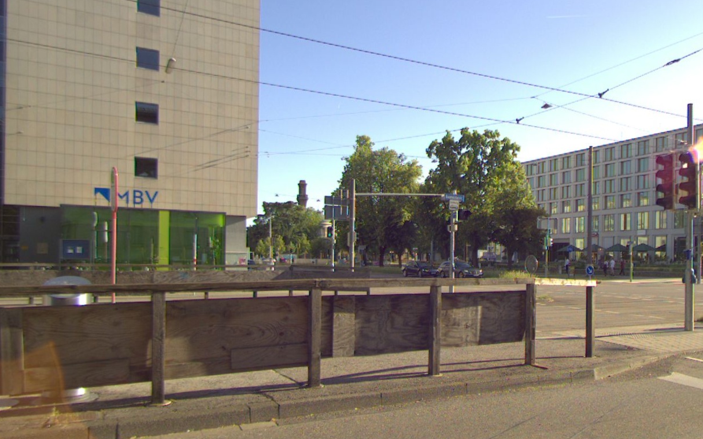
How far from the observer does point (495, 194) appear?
190 feet

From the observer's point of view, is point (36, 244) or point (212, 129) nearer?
point (36, 244)

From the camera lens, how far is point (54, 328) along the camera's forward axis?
503 cm

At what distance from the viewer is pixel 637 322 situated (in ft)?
36.9

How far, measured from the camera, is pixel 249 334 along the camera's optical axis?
18.4 ft

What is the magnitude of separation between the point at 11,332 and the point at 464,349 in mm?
5330

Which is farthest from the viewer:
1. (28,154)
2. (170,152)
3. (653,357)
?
(170,152)

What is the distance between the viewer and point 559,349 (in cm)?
789

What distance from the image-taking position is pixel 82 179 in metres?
36.9

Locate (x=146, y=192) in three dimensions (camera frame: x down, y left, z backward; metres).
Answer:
(-1.54, 12.61, -38.04)

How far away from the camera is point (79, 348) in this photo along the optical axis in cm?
506

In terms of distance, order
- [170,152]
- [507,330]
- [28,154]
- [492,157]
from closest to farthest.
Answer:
[507,330] < [28,154] < [170,152] < [492,157]

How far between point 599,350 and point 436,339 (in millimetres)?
3053

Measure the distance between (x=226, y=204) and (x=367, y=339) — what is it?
114 ft

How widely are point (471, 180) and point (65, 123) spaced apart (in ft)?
138

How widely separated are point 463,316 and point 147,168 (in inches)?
1549

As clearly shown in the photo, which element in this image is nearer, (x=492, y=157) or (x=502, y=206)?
(x=502, y=206)

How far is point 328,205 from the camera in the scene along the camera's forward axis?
116ft

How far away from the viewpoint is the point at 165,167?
3858 cm

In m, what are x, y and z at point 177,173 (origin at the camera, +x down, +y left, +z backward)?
(-2.80, 10.96, -38.85)

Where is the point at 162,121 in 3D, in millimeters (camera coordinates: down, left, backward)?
(-5910, 11796, -38664)

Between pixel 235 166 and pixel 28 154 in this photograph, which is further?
pixel 235 166

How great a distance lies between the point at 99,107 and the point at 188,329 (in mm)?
35461
